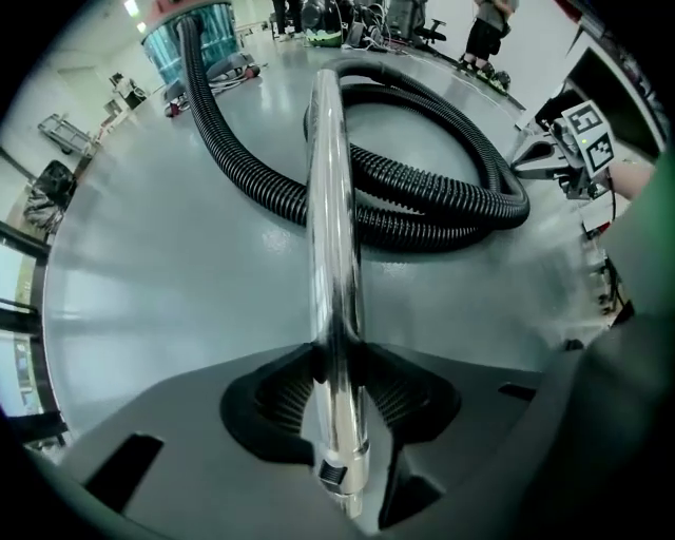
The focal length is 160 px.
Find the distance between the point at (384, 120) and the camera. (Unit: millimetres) 194 mm
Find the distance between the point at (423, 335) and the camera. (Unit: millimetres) 126 mm
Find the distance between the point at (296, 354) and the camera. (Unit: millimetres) 75 mm
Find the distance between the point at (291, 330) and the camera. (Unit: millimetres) 117 mm
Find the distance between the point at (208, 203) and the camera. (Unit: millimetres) 145 mm
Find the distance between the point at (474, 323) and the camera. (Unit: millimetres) 130 mm
